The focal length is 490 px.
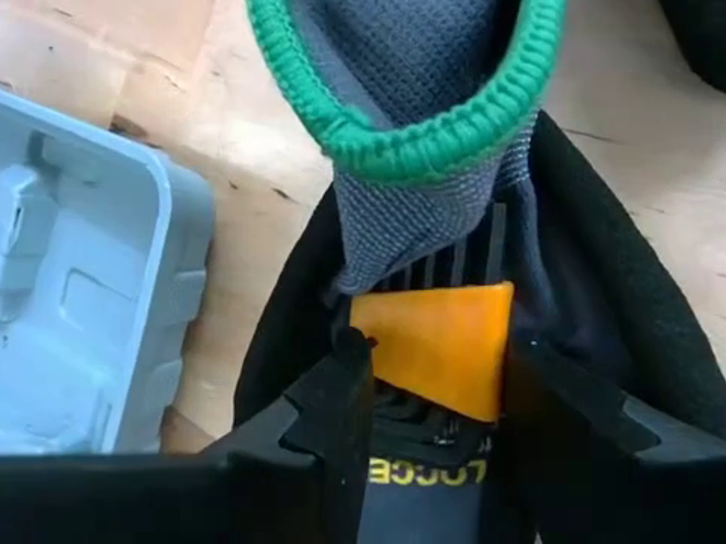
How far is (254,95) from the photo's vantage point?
0.441 feet

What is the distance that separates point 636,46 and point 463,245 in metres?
0.052

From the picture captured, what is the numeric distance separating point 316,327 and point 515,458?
51 millimetres

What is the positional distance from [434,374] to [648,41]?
7.8 cm

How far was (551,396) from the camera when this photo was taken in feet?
0.250

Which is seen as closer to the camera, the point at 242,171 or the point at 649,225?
the point at 649,225

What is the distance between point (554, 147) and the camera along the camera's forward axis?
0.093m

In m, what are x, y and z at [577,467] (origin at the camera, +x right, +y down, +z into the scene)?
(0.031, 0.029, 0.069)

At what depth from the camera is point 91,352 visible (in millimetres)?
153

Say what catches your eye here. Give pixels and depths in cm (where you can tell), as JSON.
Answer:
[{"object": "black glove", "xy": [625, 333], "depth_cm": 8.7}, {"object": "green cuff", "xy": [413, 91]}]

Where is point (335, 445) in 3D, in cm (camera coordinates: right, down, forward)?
(-0.4, 2.3, 6.4)

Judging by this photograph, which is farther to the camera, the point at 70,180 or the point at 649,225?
the point at 70,180

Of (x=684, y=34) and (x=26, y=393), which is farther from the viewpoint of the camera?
(x=26, y=393)

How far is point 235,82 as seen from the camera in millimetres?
137

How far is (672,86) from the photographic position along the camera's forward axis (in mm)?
90

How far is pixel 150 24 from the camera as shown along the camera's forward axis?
15.2cm

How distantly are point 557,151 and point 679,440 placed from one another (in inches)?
2.23

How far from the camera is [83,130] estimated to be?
5.34 inches
